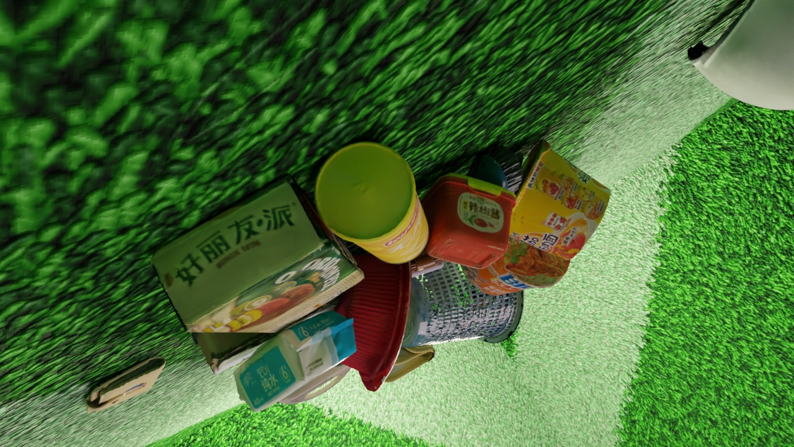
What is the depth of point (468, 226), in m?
0.574
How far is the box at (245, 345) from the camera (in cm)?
69.5
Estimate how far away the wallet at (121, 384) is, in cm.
69.1
